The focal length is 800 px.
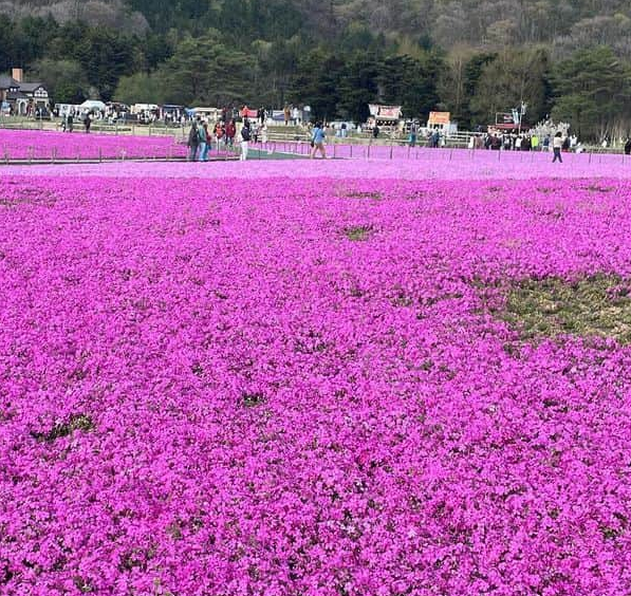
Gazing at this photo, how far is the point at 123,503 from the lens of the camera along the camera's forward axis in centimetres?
474

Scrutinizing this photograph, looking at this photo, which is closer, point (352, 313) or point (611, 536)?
point (611, 536)

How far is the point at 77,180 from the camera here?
20001mm

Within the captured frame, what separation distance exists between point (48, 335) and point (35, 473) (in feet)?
8.46

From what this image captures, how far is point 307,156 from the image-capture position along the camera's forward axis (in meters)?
39.2

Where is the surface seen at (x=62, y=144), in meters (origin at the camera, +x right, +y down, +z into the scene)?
(-12.65, -7.71, 39.00)

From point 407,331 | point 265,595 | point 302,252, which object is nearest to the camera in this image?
point 265,595

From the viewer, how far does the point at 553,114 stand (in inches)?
3058

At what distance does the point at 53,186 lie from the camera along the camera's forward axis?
18.0 m

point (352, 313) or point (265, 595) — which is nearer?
point (265, 595)

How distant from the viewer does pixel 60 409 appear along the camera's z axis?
591 cm

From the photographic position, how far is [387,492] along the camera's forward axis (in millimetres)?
5032

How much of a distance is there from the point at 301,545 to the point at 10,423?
249 cm

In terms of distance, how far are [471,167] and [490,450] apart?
25635 mm

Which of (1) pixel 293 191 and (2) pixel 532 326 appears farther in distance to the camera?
(1) pixel 293 191

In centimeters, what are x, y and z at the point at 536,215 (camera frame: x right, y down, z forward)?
(368, -141, 1398)

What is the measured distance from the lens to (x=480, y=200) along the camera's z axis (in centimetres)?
1575

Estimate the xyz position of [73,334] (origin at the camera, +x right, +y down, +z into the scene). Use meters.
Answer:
(-2.31, 0.35, 7.47)

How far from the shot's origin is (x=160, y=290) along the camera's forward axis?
892cm

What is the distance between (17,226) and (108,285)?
4219 millimetres

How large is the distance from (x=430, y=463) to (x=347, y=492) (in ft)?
2.13

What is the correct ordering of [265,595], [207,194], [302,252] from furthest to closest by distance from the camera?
[207,194] > [302,252] > [265,595]

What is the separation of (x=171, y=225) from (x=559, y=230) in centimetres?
590
